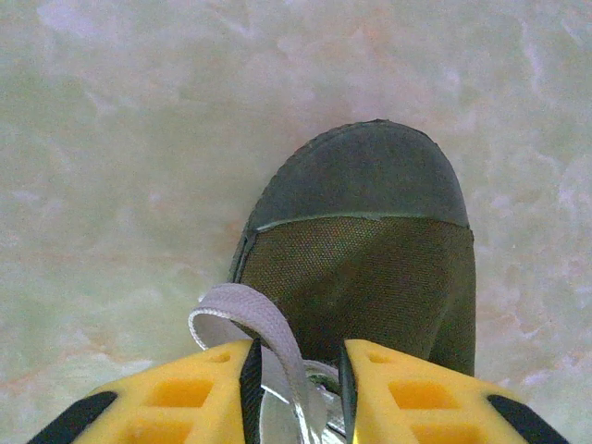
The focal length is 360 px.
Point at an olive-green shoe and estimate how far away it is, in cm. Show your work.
Pixel: (356, 242)
Edges: (243, 232), (473, 251)
Span in the image = √((473 - 243)² + (251 - 232)²) = 231 px
Real span ≈ 9.0 cm
Distance from the camera = focal length · real span / span in the image = 360 · 9.0 / 231 = 14.0 cm
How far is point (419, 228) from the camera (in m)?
0.132
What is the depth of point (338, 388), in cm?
10.9
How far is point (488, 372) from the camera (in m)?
0.186
